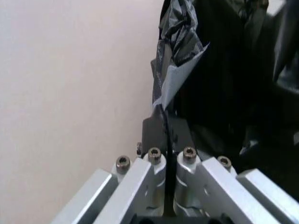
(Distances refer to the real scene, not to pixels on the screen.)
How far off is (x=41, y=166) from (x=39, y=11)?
0.212 m

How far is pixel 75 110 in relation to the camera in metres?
0.300

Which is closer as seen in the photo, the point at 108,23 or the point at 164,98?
the point at 164,98

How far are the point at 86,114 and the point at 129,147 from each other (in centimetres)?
10.2

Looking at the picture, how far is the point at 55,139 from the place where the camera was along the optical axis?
11.47 inches

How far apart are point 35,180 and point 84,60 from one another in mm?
192

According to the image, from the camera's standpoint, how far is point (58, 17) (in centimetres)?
28.3

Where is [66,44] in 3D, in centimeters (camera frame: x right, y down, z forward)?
(-15.6, -9.5, 28.9)

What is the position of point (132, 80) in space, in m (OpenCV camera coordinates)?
(-0.036, -0.050, 0.331)

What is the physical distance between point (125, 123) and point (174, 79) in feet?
0.746

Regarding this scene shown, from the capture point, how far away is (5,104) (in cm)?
26.5

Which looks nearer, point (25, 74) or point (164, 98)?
point (164, 98)

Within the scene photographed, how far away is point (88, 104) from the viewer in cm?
30.6

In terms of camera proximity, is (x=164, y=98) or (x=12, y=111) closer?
(x=164, y=98)

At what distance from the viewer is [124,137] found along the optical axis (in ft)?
1.091

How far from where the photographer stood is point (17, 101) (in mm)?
270

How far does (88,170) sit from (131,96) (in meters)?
0.144

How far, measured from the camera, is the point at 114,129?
0.326 metres

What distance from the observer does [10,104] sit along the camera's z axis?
0.267m

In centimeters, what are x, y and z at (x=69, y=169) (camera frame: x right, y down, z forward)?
(-15.7, 8.6, 30.1)

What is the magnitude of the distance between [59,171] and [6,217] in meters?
0.101
